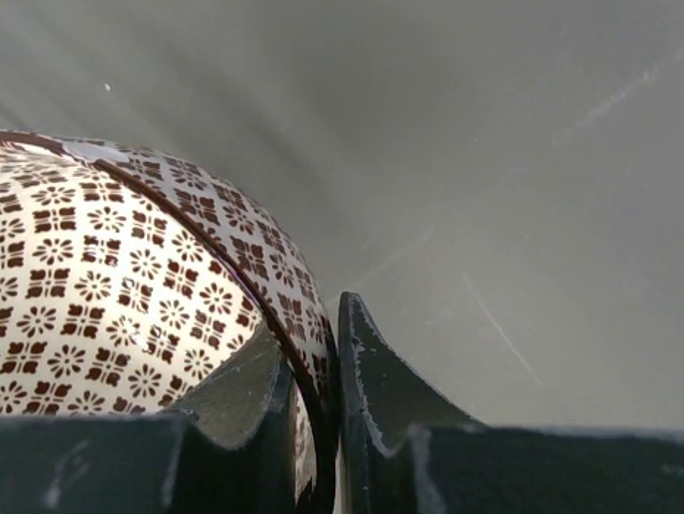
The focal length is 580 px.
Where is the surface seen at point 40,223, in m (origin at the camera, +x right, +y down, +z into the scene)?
(-0.082, -0.009, 0.154)

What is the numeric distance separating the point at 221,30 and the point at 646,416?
0.24 metres

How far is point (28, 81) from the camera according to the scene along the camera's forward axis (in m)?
0.28

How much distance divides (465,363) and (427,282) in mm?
41

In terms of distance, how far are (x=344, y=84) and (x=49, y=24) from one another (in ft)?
0.48

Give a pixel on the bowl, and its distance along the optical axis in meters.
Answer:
(58, 282), 0.165 meters

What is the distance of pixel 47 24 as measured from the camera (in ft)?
0.87

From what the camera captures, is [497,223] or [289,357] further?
[497,223]

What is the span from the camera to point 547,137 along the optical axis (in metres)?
0.22

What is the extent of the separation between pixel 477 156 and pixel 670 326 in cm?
10.3

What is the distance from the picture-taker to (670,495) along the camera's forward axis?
3.2 cm

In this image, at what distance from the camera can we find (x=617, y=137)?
21.8 centimetres

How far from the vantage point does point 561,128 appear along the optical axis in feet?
0.73

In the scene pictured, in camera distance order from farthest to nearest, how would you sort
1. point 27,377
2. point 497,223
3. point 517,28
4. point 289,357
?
1. point 497,223
2. point 517,28
3. point 27,377
4. point 289,357

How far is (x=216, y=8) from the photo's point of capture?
0.795 ft

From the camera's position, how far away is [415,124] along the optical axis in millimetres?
235

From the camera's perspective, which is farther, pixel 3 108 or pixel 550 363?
pixel 3 108

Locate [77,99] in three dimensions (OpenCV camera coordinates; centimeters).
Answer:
(-12.8, -7.6, 27.2)
